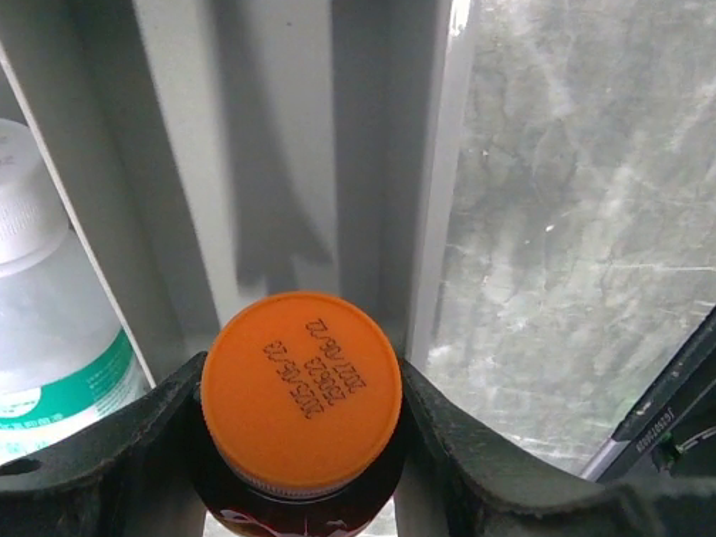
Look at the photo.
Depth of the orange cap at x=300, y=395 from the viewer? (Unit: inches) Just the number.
4.0

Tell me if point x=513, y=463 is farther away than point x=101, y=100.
No.

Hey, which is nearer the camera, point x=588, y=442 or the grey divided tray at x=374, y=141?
grey divided tray at x=374, y=141

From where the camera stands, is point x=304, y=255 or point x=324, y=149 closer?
point x=324, y=149

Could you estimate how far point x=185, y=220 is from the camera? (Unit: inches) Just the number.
5.8

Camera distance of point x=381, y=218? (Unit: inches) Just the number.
6.1

